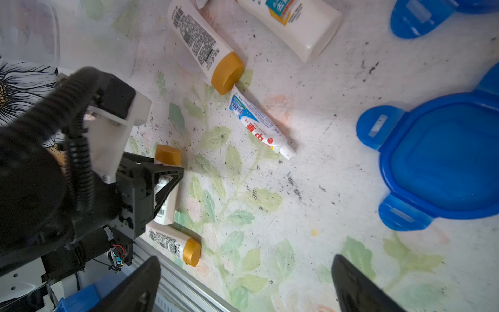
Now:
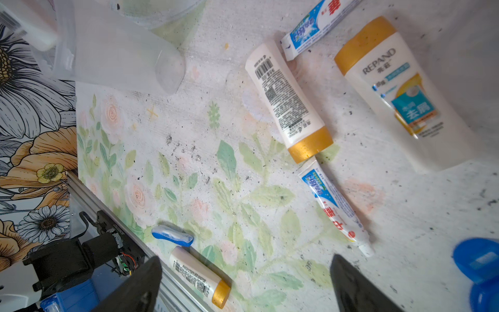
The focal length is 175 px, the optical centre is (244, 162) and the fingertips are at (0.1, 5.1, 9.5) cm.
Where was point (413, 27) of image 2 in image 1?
out of view
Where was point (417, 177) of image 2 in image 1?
[314, 71]
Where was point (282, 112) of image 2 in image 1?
[198, 50]
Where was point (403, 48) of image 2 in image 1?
out of view
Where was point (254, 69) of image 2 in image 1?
[172, 21]
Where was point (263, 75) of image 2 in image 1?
[178, 23]
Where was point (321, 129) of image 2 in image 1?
[229, 55]
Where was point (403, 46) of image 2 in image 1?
out of view
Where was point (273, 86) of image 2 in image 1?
[187, 30]
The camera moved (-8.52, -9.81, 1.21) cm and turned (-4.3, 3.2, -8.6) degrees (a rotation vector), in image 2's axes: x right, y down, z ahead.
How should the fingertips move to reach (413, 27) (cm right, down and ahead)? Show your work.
Same point in image 1: out of view, so can't triangulate
Depth by eye ~ 14.4 cm
Right of the camera ~ 13.9 cm
Down from the camera ~ -10.4 cm
Offset = (right, down, depth) - fingertips = (13.9, -10.4, 14.4) - (0.1, 5.1, 9.5) = (13.8, -15.5, 4.9) cm
If I closed now, would that point be between the fingertips? no
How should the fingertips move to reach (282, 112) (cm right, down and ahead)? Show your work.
Same point in image 1: (198, 50)
Lens distortion: small
Without the rotation = (198, 50) rotated by (4.3, -3.2, 8.6) degrees = (204, 22)
Shift in y = 22 - 112 = -90 px
Pixels from centre = 22 - 162 = -140 px
Depth = (focal length * move down - pixels from centre * move ahead) / shift = (175 * (-9.81) - (-140) * 1.21) / (-90) = (-1716.75 - (-169.4)) / (-90) = -1547.35 / (-90) = 17.2 cm
Right of the camera ~ 3.8 cm
Down from the camera ~ -4.6 cm
Offset = (right, down, depth) - fingertips = (3.8, -4.6, 17.2) - (0.1, 5.1, 9.5) = (3.7, -9.7, 7.7) cm
If I closed now, would that point be between the fingertips? no
